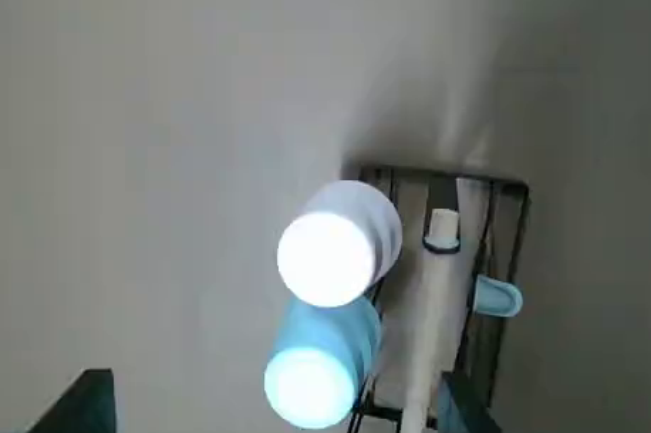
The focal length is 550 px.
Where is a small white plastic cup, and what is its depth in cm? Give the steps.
Position in the image: (340, 247)
Edge pixels: (304, 209), (375, 280)
Apparent size = sqrt((375 - 304)**2 + (280 - 209)**2) = 100 px
Physical size ~ 5.7 cm
Depth = focal length * physical size / apparent size = 550 * 5.7 / 100 = 31.4 cm
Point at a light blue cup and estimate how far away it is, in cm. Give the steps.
Position in the image: (321, 361)
Edge pixels: (276, 343), (367, 374)
Apparent size = sqrt((367 - 276)**2 + (374 - 343)**2) = 96 px
Physical size ~ 6.0 cm
Depth = focal length * physical size / apparent size = 550 * 6.0 / 96 = 34.4 cm
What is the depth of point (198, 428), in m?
0.554
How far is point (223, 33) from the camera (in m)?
0.461
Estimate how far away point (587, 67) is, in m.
0.407
